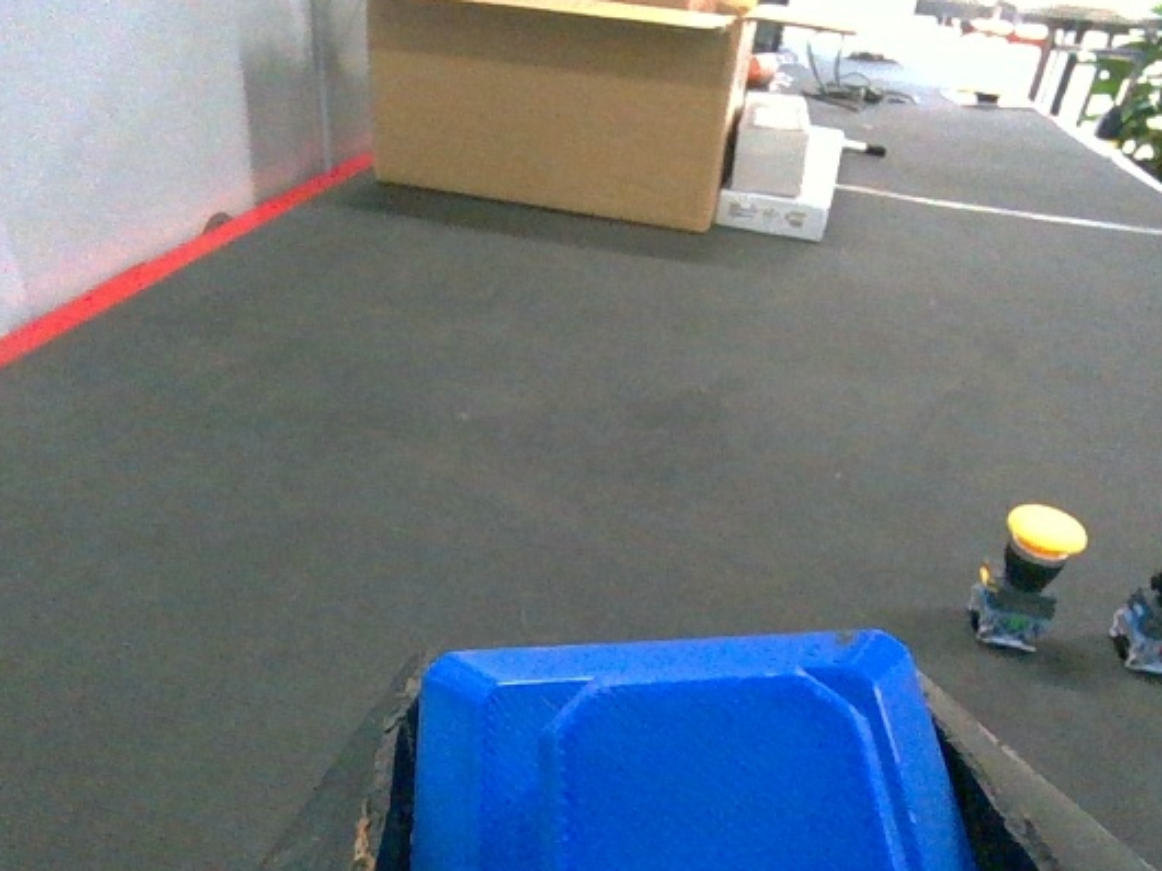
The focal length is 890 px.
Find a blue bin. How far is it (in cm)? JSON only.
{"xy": [665, 815], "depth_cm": 7.0}
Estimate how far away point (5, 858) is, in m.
0.356
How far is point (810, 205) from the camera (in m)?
1.118
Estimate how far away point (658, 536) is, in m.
0.569
